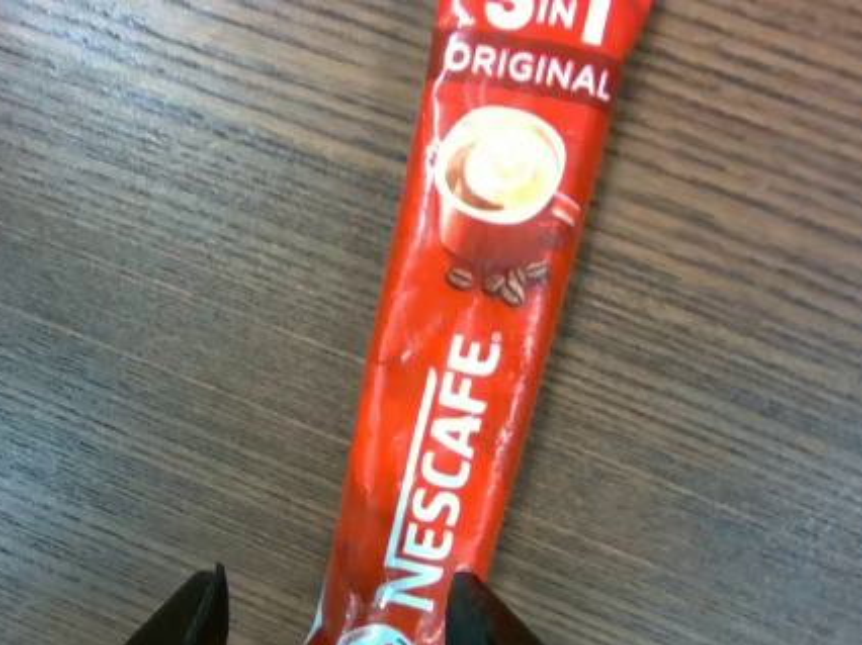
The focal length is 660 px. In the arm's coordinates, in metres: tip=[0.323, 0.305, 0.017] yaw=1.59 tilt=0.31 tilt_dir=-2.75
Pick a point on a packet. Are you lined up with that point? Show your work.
Packet: pixel (529, 53)
Going straight down, the gripper lands at: (342, 569)
Offset right in the image ≈ 0.026 m
Offset up in the image ≈ 0.079 m
Image right, in the arm's axes = (cos(yaw), sin(yaw)) = (cos(1.59), sin(1.59)) = (-0.019, 1.000)
Image up, in the arm's axes = (-sin(yaw), cos(yaw)) = (-1.000, -0.019)
Move = offset right · image right + offset up · image up = 0.026 · (-0.019, 1.000) + 0.079 · (-1.000, -0.019) = (-0.079, 0.024) m
Target = tip + move = (0.323, 0.305) + (-0.079, 0.024) = (0.244, 0.329) m
Length of the move = √((-0.079)² + 0.024²) = 0.083 m
Lined up (within 0.02 m)? 0.083 ≥ 0.02, so no
